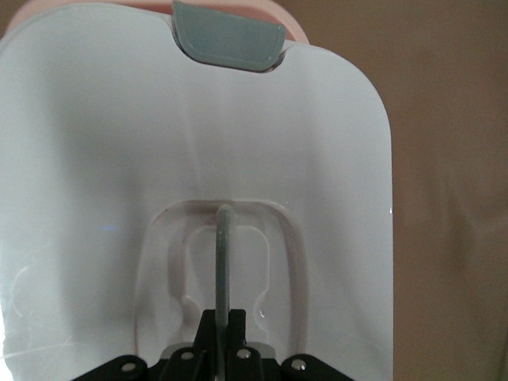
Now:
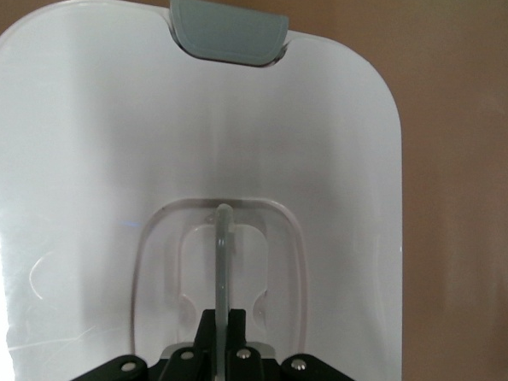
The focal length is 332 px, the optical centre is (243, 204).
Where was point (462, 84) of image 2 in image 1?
[394, 28]
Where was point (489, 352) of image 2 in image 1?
[444, 255]
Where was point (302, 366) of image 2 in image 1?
on the gripper
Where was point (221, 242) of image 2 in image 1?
moved
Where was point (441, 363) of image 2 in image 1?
[404, 268]
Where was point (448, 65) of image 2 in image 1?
[380, 13]
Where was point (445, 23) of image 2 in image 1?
out of view
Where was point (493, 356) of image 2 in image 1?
[447, 259]
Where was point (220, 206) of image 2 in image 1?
moved
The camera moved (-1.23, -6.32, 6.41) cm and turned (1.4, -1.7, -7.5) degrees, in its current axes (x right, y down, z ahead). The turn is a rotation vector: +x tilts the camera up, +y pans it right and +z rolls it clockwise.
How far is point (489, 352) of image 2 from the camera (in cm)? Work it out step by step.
Match in image 1: (444, 255)
Lens distortion: small
With the camera's turn undone = (444, 255) rotated by (-1.4, 1.7, 7.5) degrees = (450, 291)
Parallax in y = 291 - 352 = -61 px
Pixels from centre = 291 - 204 = 87 px
Depth = (focal length · move down - pixels from centre · move ahead) / parallax = (332 · (-6.32) - 87 · 6.41) / (-61) = (-2098.24 - 557.67) / (-61) = -2655.91 / (-61) = 43.5 cm
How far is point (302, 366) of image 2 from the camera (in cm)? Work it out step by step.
Match in image 1: it moves with the camera, so can't triangulate
Estimated depth ≈ 10.7 cm
